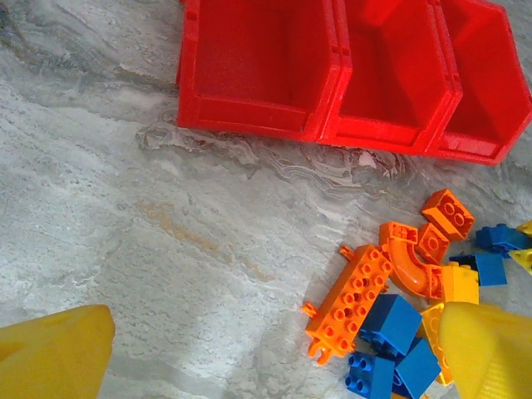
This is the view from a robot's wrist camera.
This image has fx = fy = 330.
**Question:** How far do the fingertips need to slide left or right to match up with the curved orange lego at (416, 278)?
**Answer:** 13.9 cm right, roughly.

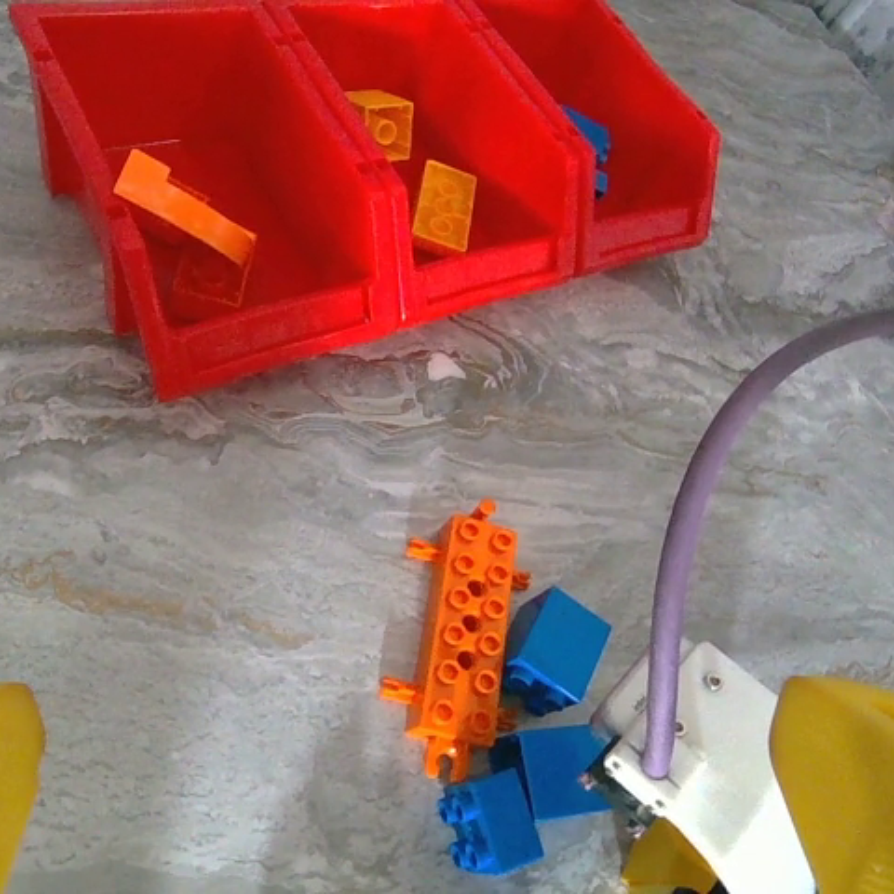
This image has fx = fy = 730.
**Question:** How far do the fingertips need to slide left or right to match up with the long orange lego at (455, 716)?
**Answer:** 2.2 cm right, roughly.

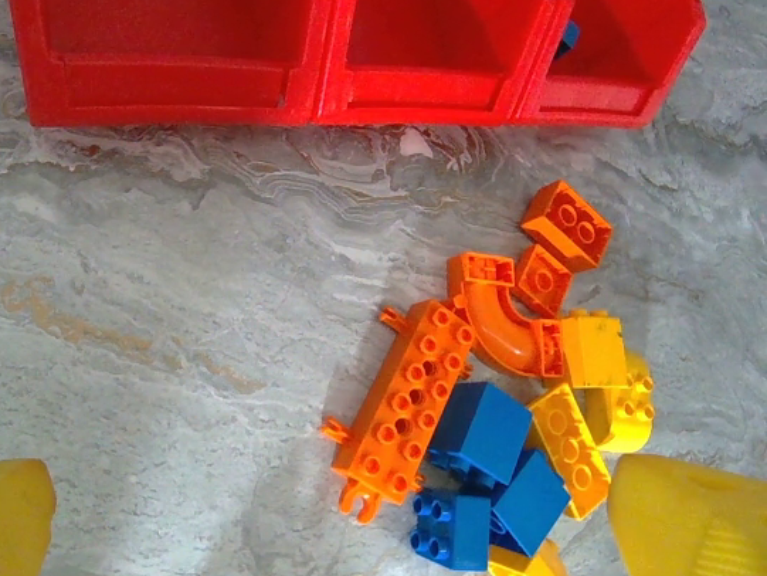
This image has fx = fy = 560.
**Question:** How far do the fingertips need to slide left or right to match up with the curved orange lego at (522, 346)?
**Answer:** 10.7 cm right, roughly.

